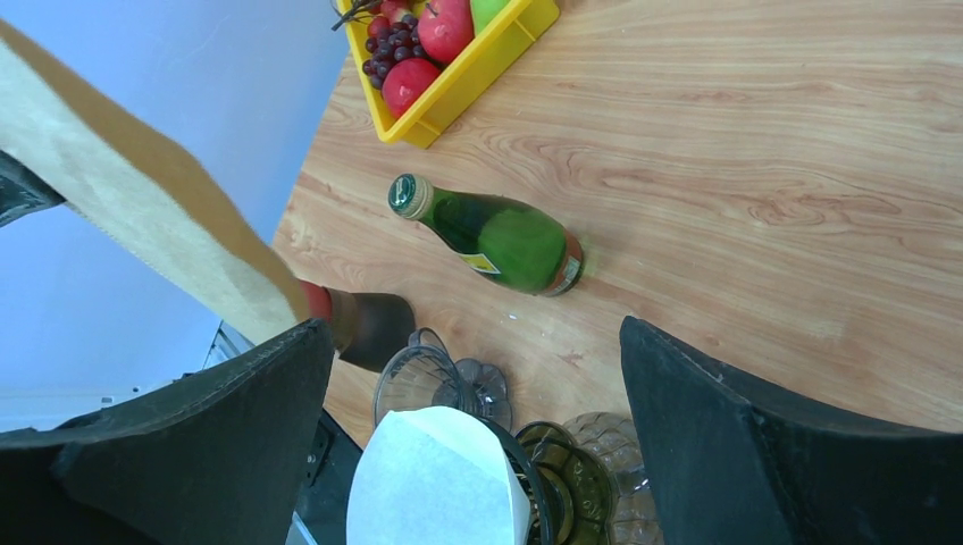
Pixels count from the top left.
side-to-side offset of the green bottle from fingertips For the green bottle: 0.024 m right.
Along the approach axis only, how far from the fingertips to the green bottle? Around 0.159 m to go.
